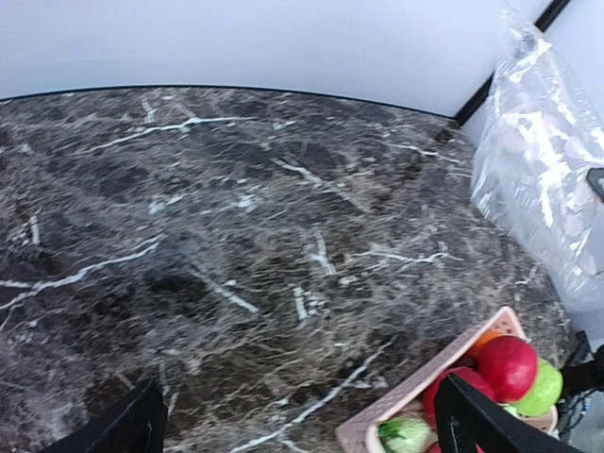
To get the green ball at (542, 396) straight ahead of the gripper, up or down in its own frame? It's down in the gripper's frame.
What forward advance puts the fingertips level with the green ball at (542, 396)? The green ball at (542, 396) is 4.2 inches ahead.
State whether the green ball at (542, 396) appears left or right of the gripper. Right, no doubt.
